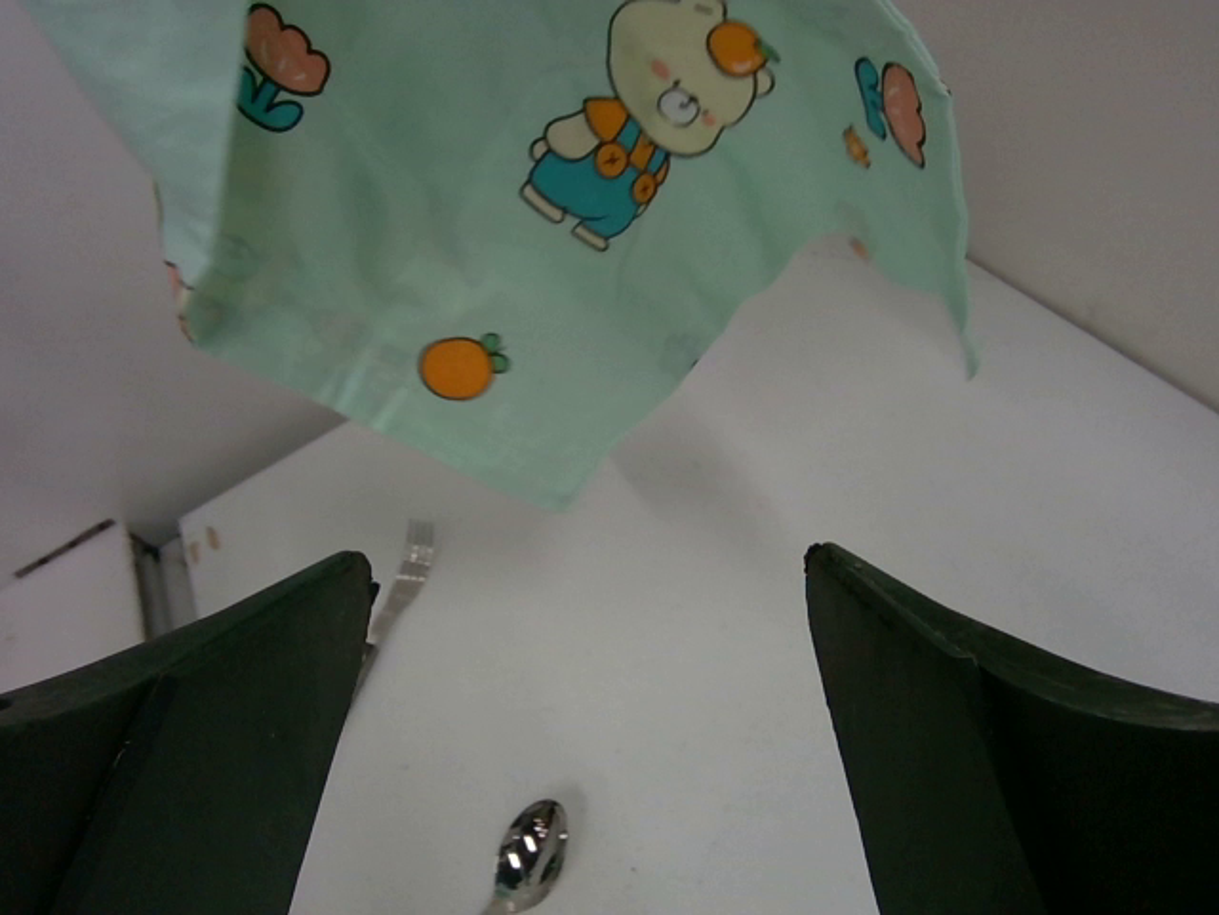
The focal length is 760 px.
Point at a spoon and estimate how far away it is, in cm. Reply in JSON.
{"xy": [530, 849], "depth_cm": 41.5}
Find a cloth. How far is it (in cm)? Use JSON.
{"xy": [459, 220], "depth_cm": 32.3}
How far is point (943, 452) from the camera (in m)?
0.526
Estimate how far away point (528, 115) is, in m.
0.311
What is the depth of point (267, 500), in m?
0.653
